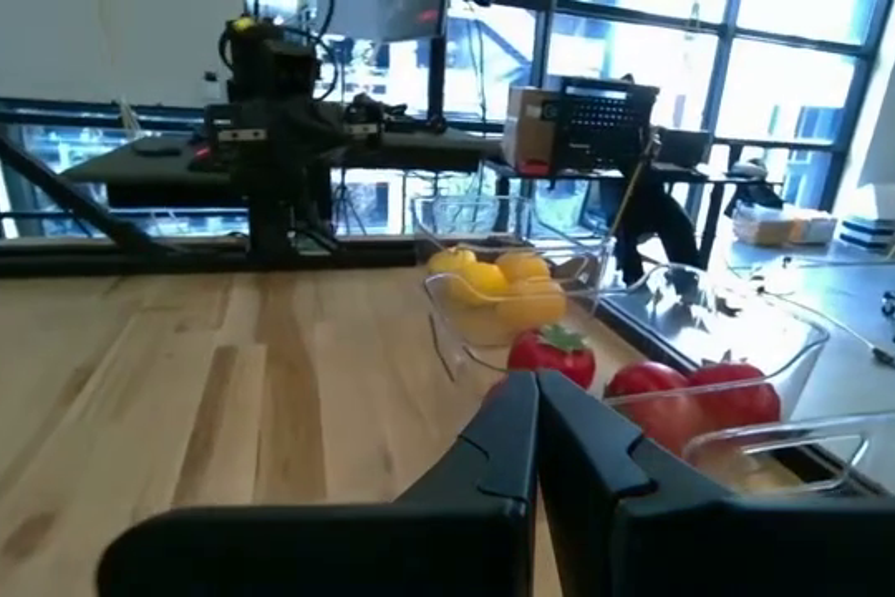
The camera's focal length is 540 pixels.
Width of the lemon @ [479, 284] please. (in m) Tell me briefly.
The estimated width of the lemon @ [479, 284] is 0.061 metres.

Quick check: how far is the lemon @ [479, 284] from the round yellow-orange lemon-shaped fruit @ [532, 307] in m? Use a full sentence.
Measured point to point, the lemon @ [479, 284] and the round yellow-orange lemon-shaped fruit @ [532, 307] are 0.064 metres apart.

I want the one farther from the camera, the round yellow-orange lemon-shaped fruit @ [532, 307] or the tomato @ [551, 347]. Use a full sentence.
Ranking the round yellow-orange lemon-shaped fruit @ [532, 307] and the tomato @ [551, 347] by depth, the farther comes out as the round yellow-orange lemon-shaped fruit.

